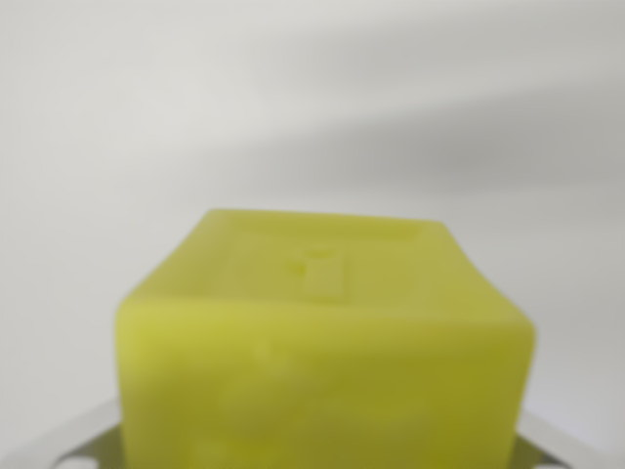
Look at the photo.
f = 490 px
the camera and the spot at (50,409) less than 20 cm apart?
No.
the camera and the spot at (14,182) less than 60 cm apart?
Yes.
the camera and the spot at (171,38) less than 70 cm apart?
Yes.
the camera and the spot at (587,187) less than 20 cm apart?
No.
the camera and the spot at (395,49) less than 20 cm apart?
No.
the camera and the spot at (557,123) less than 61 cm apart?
Yes.
